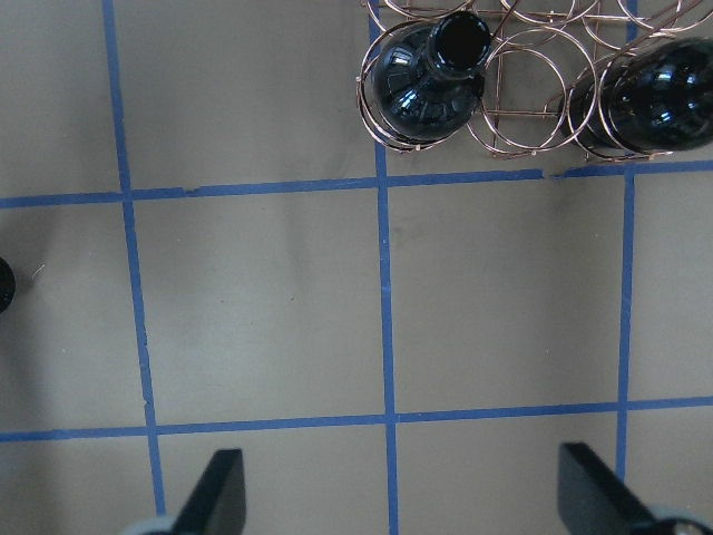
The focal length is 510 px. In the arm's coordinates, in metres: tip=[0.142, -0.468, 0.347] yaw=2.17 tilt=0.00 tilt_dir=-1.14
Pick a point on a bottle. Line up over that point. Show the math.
Bottle: at (657, 97)
Going straight down, the gripper lands at: (373, 294)
Gap right in the picture ≈ 0.179 m
Gap up in the picture ≈ 0.149 m
Picture right, in the arm's axes = (cos(yaw), sin(yaw)) = (cos(2.17), sin(2.17)) = (-0.564, 0.826)
Picture up, in the arm's axes = (-sin(yaw), cos(yaw)) = (-0.826, -0.564)
Move = gap right · picture right + gap up · picture up = 0.179 · (-0.564, 0.826) + 0.149 · (-0.826, -0.564) = (-0.224, 0.064) m
New position = tip + move = (0.142, -0.468) + (-0.224, 0.064) = (-0.082, -0.404) m
Distance to move = √((-0.224)² + 0.064²) = 0.233 m
Lined up before moving (within 0.02 m)? 0.233 ≥ 0.02, so no
